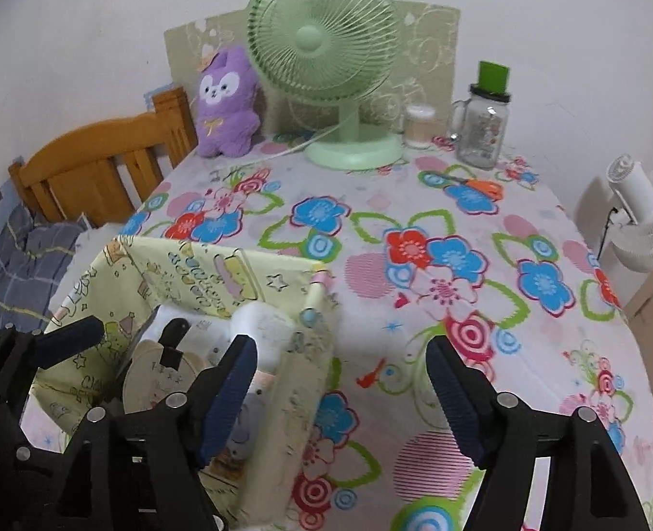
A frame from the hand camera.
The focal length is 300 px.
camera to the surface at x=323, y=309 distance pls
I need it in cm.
Approximately 16.9 cm
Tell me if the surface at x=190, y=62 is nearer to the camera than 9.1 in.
No
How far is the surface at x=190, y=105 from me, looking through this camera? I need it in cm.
Approximately 54.6 cm
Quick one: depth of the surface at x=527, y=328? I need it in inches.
Approximately 9.2 in
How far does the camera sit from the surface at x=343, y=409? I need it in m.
Approximately 0.205 m
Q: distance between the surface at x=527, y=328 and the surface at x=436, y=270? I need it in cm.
Approximately 11.3 cm
